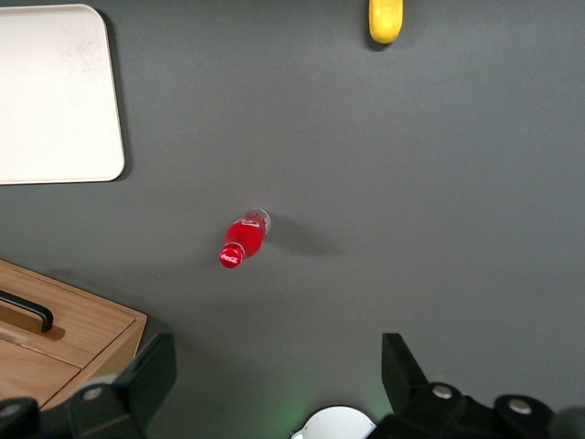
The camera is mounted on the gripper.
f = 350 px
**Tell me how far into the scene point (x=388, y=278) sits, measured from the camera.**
0.630 m.

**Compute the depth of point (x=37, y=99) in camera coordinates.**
0.578 m.

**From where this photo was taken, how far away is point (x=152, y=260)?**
0.635 m.

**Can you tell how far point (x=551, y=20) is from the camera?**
0.531 m.

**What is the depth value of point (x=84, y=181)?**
0.606 m.

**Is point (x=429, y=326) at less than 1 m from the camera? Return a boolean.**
True

